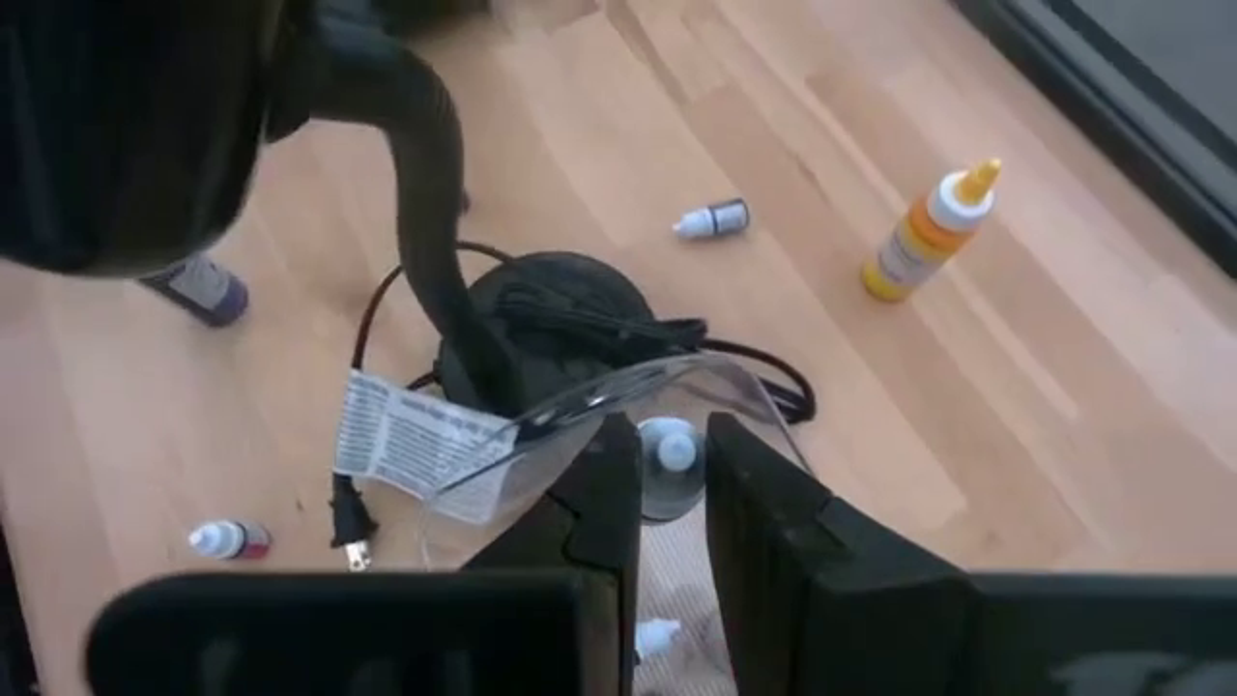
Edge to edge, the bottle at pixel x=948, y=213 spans 3.2 centimeters.
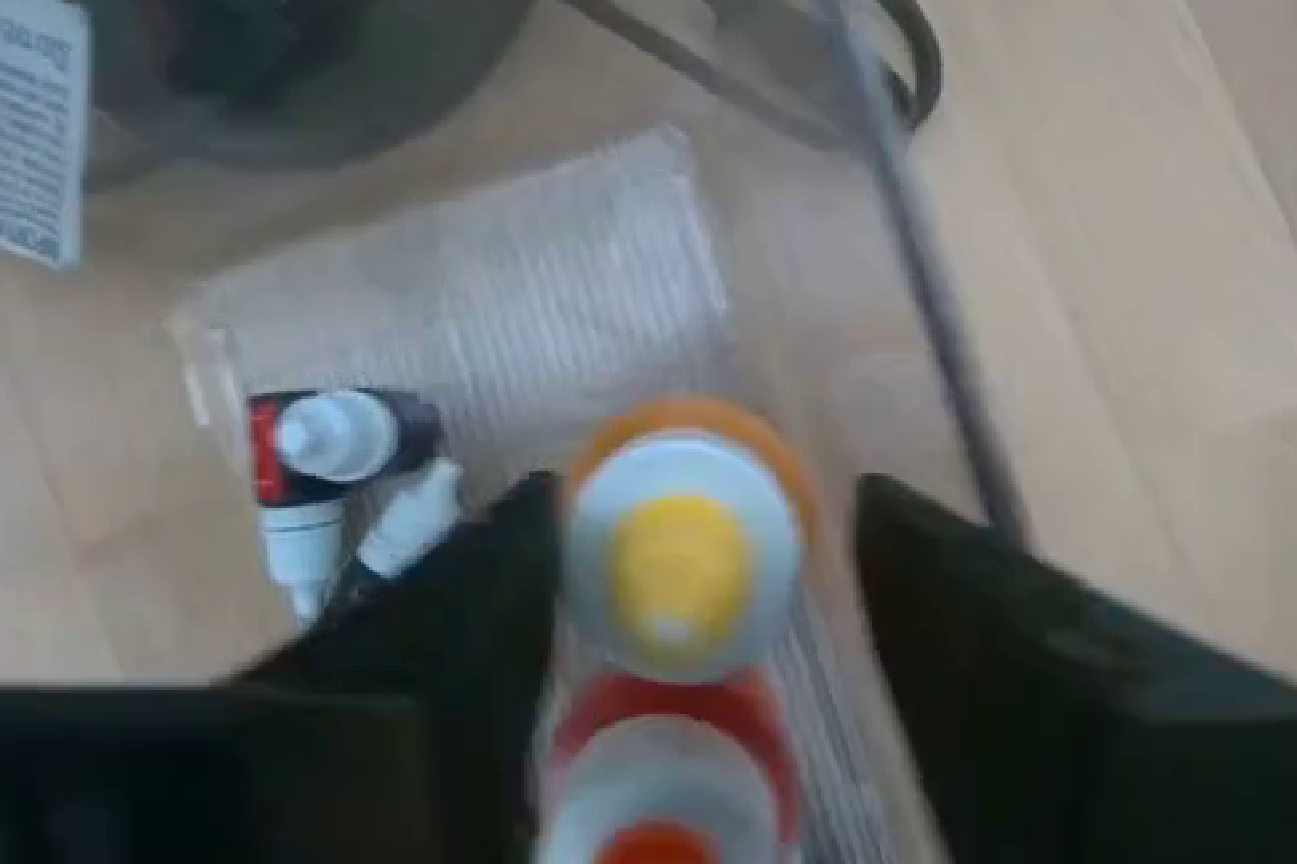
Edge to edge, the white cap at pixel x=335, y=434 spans 2.0 centimeters.
